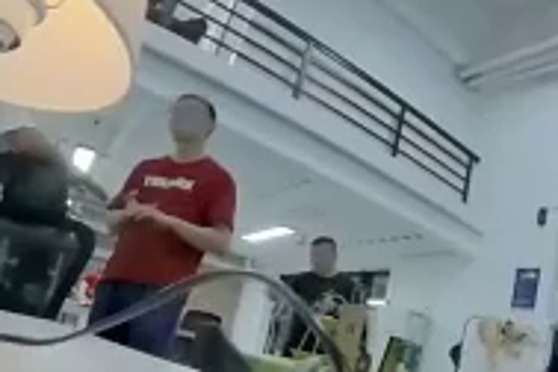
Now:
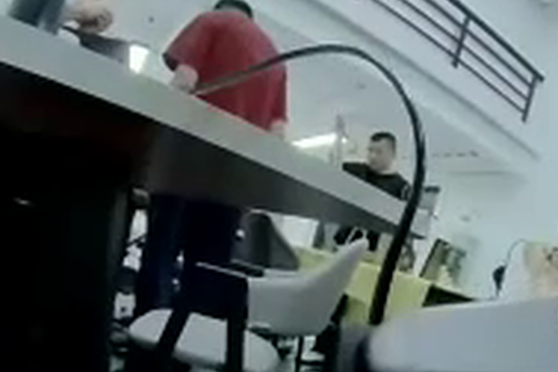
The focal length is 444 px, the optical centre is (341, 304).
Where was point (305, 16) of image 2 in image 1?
[248, 117]
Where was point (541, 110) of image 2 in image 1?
[480, 190]
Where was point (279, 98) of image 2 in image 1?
[226, 205]
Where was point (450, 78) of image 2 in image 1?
[390, 167]
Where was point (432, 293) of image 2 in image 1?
out of view
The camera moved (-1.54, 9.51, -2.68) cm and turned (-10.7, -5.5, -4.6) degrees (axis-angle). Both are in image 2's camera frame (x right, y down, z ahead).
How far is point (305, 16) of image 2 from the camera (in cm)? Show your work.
Same point in image 1: (248, 117)
Lens distortion: too large to triangulate
Depth by eye: about 305.0 cm
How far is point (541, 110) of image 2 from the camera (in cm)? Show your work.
Same point in image 1: (480, 190)
Lens distortion: too large to triangulate
Depth by eye: about 458.9 cm
